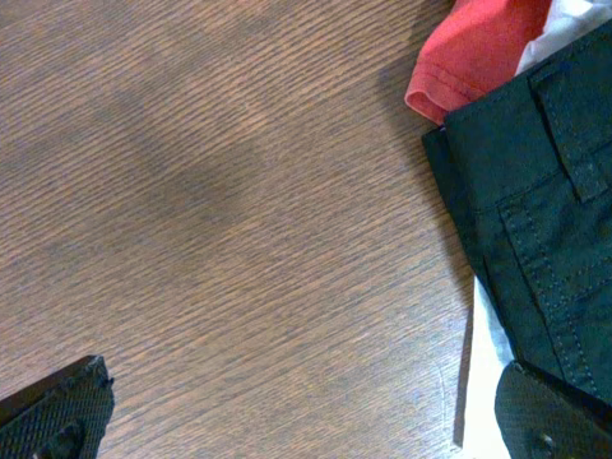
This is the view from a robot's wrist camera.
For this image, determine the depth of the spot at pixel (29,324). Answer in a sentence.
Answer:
The picture puts the spot at pixel (29,324) at a depth of 190 mm.
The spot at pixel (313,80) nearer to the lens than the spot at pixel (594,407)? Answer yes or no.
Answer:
No
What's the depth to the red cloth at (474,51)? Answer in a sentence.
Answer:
Measured from the camera, the red cloth at (474,51) is 180 mm away.
